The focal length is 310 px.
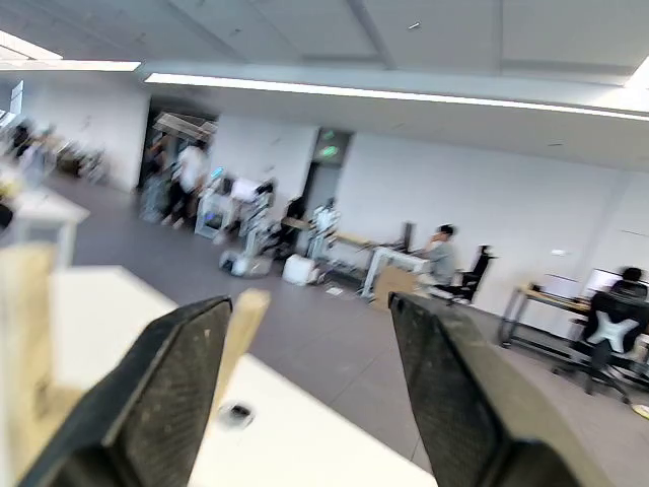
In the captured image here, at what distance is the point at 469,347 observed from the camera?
0.210 feet

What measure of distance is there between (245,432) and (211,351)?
356 mm

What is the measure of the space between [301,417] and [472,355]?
42.5 centimetres

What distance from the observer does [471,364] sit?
60mm

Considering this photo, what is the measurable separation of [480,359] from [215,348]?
2.69 inches

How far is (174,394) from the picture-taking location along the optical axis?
6.6 cm

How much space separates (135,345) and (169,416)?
17mm

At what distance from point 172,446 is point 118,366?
2.0 centimetres

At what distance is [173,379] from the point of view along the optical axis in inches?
2.59

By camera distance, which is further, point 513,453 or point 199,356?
point 199,356

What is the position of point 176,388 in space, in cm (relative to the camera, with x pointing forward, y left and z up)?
(6.7, 3.1, -2.5)

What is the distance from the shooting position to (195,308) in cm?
8.3

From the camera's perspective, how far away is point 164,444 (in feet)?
0.204

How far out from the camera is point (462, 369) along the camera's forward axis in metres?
0.060

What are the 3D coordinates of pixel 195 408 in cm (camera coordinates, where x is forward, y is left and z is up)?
(7.5, 3.0, -3.3)

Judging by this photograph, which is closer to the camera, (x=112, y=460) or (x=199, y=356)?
(x=112, y=460)

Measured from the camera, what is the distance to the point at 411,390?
0.084 meters

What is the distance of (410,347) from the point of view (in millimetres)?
84

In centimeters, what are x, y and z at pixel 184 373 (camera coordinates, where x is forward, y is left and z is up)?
(7.0, 3.0, -2.3)

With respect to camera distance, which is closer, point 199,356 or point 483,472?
point 483,472

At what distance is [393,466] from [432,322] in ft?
1.342
